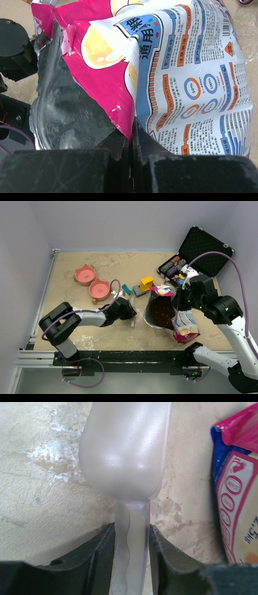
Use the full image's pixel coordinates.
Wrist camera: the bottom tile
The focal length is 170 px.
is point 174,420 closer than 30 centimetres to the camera Yes.
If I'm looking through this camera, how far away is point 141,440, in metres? 0.137 metres.
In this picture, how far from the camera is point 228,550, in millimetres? 208 millimetres.
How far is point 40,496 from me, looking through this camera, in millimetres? 120 millimetres.
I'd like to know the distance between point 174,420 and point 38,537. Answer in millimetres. 162 millimetres.
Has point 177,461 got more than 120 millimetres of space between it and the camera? Yes.
